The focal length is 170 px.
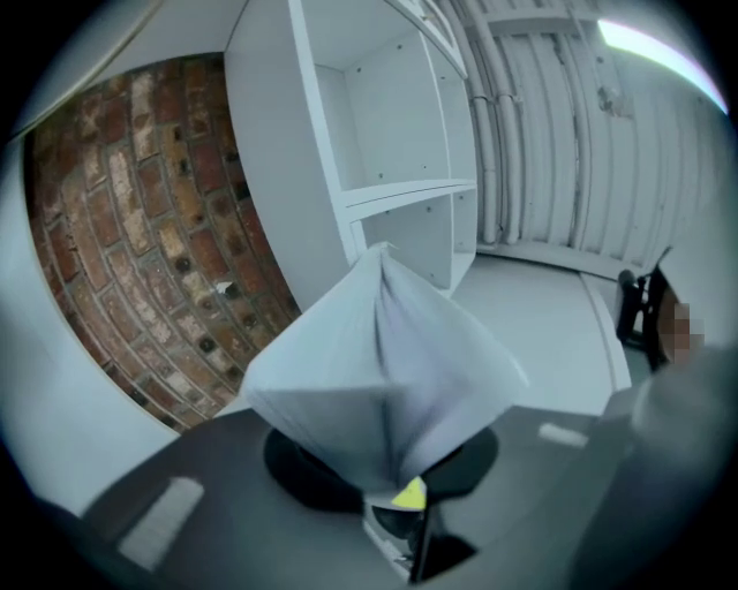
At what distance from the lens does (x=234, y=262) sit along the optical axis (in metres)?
0.293

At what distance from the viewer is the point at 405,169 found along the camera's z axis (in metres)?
0.292

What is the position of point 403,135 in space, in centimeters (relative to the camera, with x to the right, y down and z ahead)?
(5.9, -30.0, 25.6)

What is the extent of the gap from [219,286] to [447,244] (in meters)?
0.465

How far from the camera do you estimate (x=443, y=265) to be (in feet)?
1.189

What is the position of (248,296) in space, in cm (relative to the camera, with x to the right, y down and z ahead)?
(-26.4, 0.4, 32.8)

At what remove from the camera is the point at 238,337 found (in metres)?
0.324

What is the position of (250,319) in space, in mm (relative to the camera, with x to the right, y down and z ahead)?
(-268, 55, 340)

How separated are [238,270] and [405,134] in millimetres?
420

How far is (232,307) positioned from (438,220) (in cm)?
45.4

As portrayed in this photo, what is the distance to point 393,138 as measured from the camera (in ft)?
0.878

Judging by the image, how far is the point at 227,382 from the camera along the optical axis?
316 millimetres

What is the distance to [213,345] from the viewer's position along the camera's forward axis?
0.286m

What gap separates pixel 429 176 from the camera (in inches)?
10.90

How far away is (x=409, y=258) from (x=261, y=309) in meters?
0.361

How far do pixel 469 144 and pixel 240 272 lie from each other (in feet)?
2.295

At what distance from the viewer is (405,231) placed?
0.362 metres
